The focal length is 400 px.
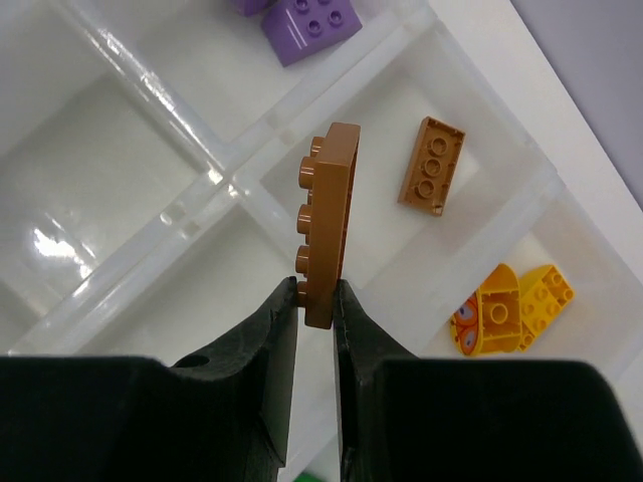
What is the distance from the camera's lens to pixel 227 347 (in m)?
0.08

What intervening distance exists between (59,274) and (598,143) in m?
0.41

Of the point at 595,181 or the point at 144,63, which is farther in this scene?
the point at 595,181

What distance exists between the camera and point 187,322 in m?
0.26

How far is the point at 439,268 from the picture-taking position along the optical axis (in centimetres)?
22.0

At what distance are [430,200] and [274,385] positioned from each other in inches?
8.81

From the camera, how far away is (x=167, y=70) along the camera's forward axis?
0.823 ft

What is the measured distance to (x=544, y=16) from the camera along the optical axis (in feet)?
0.96

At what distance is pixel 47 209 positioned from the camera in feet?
0.80

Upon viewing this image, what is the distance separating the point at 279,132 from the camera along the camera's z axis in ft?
0.62

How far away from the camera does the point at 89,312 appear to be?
17.9 centimetres

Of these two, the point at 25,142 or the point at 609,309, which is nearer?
the point at 25,142

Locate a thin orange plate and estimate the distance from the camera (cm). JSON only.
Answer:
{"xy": [330, 231], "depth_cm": 11.8}

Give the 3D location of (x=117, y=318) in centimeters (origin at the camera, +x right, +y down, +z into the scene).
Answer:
(-9.9, 3.7, 18.3)

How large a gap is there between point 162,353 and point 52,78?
17.5cm

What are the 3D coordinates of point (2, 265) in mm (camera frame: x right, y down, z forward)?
(-200, 16, 238)

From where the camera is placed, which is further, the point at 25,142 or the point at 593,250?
the point at 593,250

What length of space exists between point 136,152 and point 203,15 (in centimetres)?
9.9
